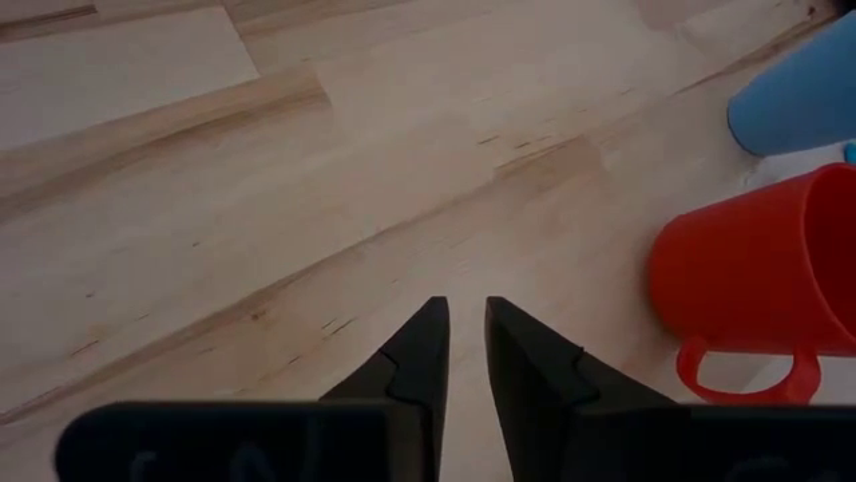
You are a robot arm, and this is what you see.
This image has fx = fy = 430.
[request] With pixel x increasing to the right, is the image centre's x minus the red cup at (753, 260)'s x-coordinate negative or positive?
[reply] negative
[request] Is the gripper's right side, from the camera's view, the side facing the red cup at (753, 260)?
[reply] yes
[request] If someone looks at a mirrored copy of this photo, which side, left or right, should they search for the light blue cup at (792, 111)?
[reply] left
